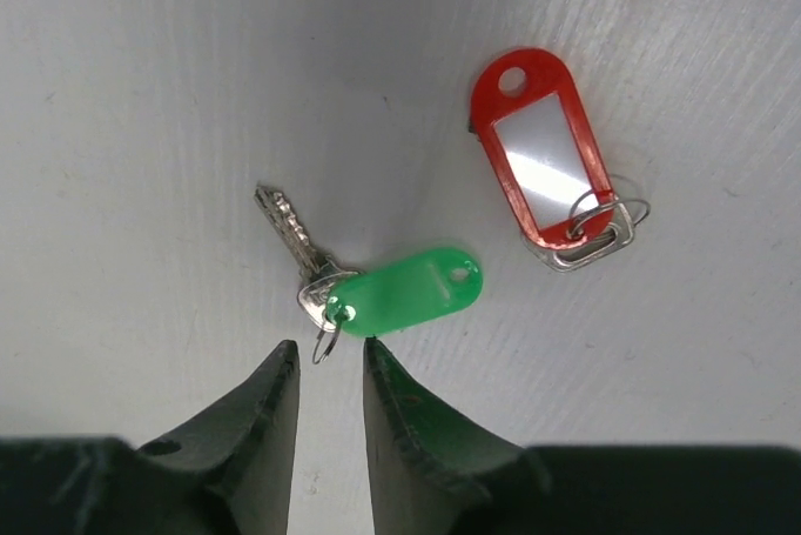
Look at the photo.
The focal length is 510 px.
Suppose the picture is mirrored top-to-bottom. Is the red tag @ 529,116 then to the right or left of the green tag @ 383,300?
right
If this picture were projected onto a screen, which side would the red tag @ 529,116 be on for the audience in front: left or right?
right
